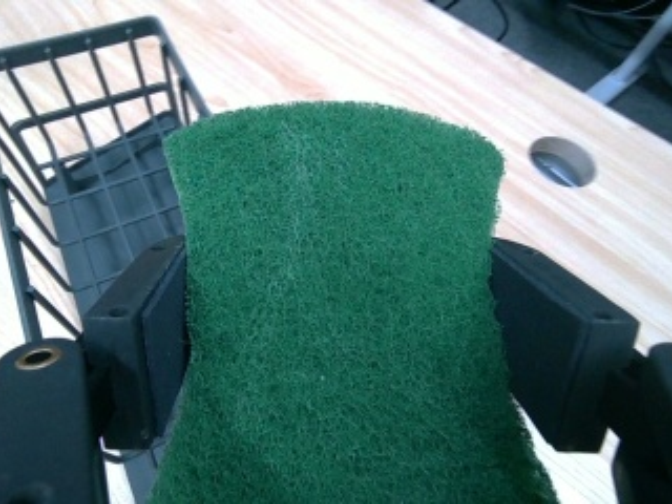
Q1. Looking at this photo, is point (288,460) or the basket seen at (80,158) farther from where the picture was taken?
A1. the basket seen at (80,158)

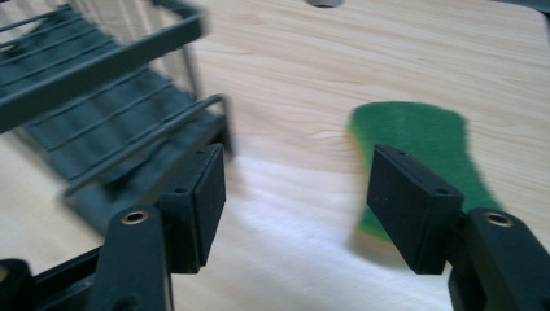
Q2. Looking at this photo, is point (485,233) or point (271,101) farther from where the picture was taken?
A2. point (271,101)

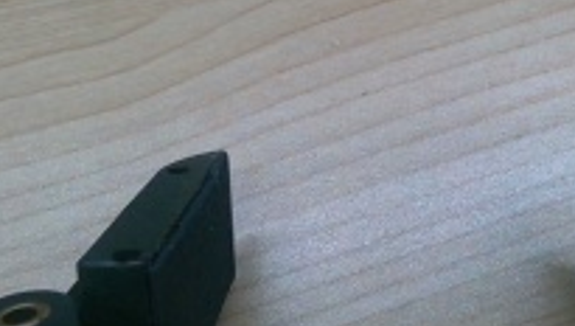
Q3. Looking at this photo, is point (368,147) or point (186,223) farther from where the picture was taken?
A3. point (368,147)

